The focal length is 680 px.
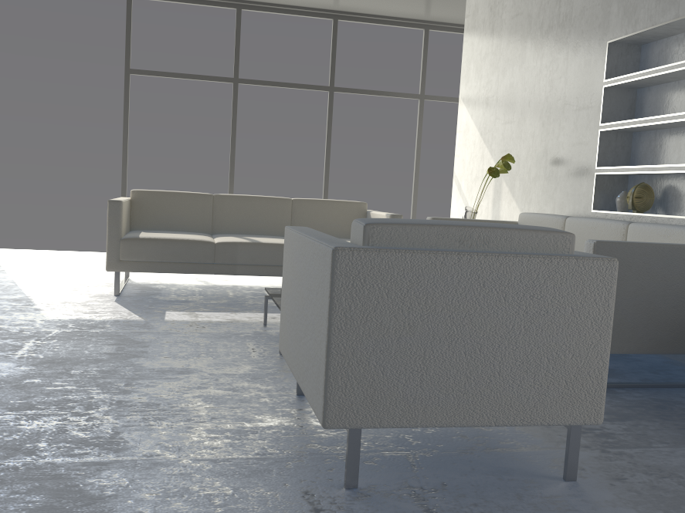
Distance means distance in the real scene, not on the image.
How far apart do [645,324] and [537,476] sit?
115 cm

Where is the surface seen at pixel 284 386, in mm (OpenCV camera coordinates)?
(-213, 476, 2507)

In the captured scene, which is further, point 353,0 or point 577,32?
point 353,0

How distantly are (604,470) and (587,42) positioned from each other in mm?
3079

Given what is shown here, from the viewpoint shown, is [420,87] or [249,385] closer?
[249,385]

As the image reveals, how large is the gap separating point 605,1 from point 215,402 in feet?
10.8

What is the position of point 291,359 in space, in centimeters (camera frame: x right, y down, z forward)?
(-16, 32, 211)

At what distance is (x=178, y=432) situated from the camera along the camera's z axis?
6.48 ft

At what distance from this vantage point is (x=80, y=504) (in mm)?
1504

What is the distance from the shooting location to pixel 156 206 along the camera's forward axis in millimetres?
4754

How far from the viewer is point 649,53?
397 cm

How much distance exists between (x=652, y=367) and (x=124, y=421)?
93.1 inches

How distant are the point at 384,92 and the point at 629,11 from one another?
135 inches

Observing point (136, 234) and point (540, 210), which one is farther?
point (540, 210)

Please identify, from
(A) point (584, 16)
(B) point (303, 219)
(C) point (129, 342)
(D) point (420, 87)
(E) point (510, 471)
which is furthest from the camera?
(D) point (420, 87)

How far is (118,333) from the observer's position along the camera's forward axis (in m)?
3.18

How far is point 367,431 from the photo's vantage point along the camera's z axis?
6.84ft

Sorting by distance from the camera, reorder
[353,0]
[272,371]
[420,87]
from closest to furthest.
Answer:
[272,371] → [353,0] → [420,87]

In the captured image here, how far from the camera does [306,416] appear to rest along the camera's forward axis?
2.19m

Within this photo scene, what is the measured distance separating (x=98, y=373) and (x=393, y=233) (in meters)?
1.41

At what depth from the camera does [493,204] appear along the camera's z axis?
17.6 ft

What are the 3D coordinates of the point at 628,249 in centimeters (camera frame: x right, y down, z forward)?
(110, -3, 266)

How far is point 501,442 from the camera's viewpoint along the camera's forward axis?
2.07 m
